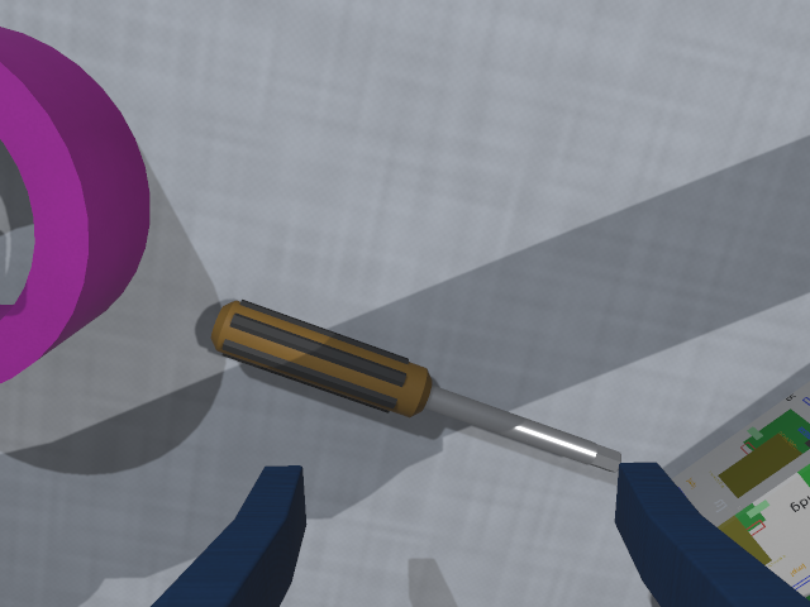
(1) Find which of the surface at [644, 242] and the screwdriver is closer to the robot's fingertips.
Solution: screwdriver
(2) how much further forward from fingertips to the surface at [554, 462]
(in cm) Digits only.
Solution: 7.7
(3) How far ahead, along the approach direction, is the surface at [208, 508] from the gripper fingers in cm? Digits only.
Solution: 7.4
